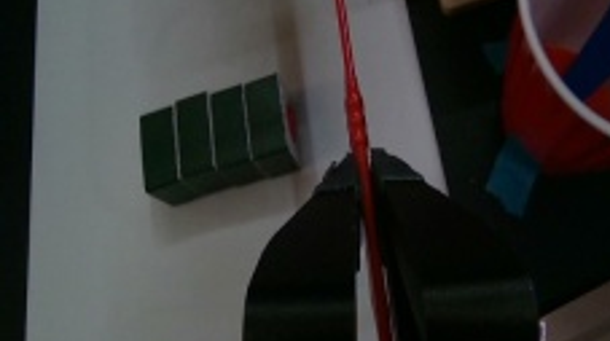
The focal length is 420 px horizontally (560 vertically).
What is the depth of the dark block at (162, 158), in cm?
22.8
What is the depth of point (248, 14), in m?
0.27
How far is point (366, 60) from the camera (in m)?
0.25
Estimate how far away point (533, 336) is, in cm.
7.2
